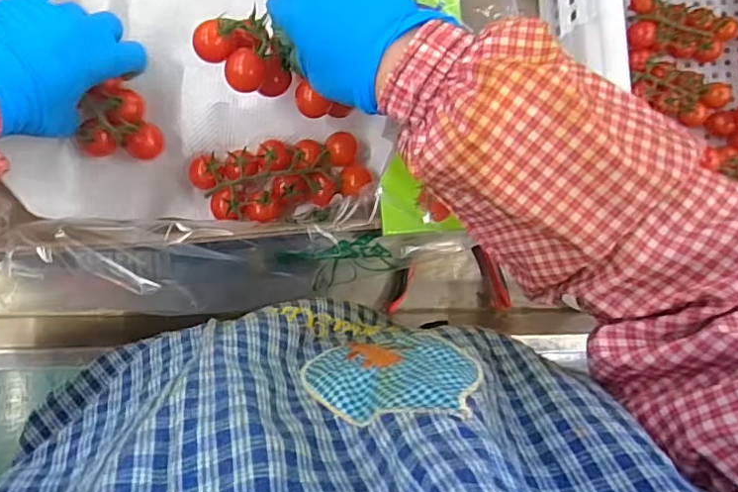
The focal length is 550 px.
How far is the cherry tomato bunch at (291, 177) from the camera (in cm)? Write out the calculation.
Endpoints: (193, 186), (361, 151)
Physical size ≈ 12.6 cm
Size in the image = sqrt((361 - 193)^2 + (186 - 151)^2) = 172 px
Depth = focal length * physical size / size in the image = 550 * 12.6 / 172 = 40.3 cm
